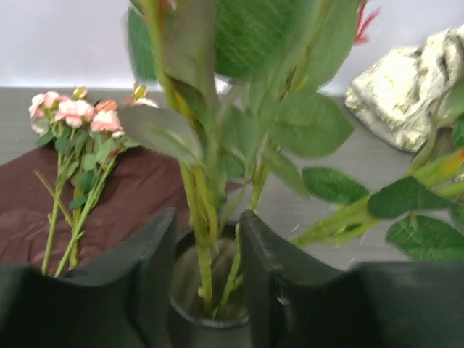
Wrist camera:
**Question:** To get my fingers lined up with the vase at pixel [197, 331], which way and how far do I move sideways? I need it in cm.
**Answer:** Left 0.5 centimeters

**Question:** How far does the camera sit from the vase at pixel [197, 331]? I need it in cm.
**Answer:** 17.2 centimeters

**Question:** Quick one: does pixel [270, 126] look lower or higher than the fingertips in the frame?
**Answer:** Higher

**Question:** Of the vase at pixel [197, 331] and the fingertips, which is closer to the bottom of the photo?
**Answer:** The vase at pixel [197, 331]

